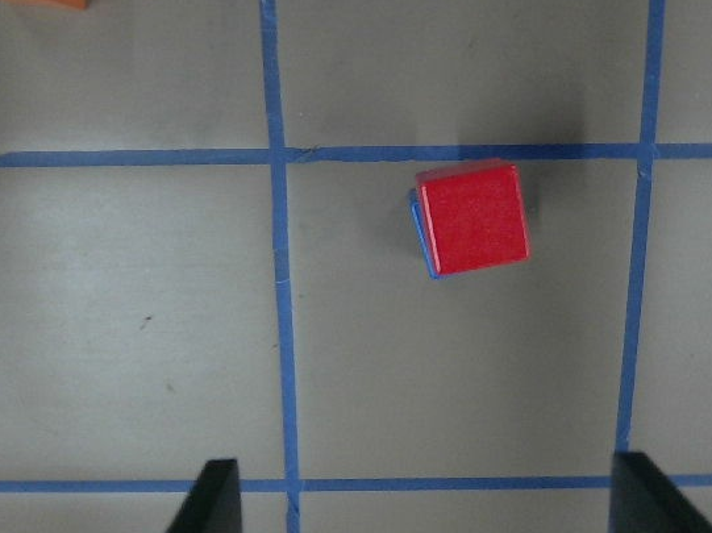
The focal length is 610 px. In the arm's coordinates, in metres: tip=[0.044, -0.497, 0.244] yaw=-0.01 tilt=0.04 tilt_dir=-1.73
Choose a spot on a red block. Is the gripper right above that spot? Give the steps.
Red block: at (471, 202)
Going straight down, the gripper lands at: (397, 278)
Error right in the picture ≈ 0.036 m
Error up in the picture ≈ 0.057 m
Picture right, in the arm's axes = (cos(yaw), sin(yaw)) = (cos(-0.01), sin(-0.01)) = (1.000, -0.010)
Picture up, in the arm's axes = (-sin(yaw), cos(yaw)) = (0.010, 1.000)
Move = error right · picture right + error up · picture up = 0.036 · (1.000, -0.010) + 0.057 · (0.010, 1.000) = (0.037, 0.057) m
Goal = tip + move = (0.044, -0.497) + (0.037, 0.057) = (0.081, -0.440) m
Distance to move = √(0.037² + 0.057²) = 0.068 m
Lined up (within 0.02 m)? 0.068 ≥ 0.02, so no
